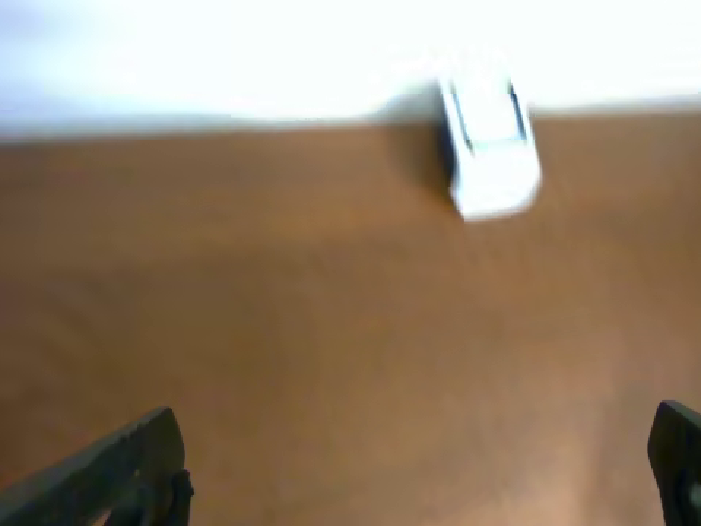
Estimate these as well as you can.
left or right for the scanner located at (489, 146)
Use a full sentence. From the hand's current position, the scanner located at (489, 146) is to the right.
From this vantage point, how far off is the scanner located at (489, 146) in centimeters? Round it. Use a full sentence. From where the picture was taken, the scanner located at (489, 146) is about 48 centimetres away.
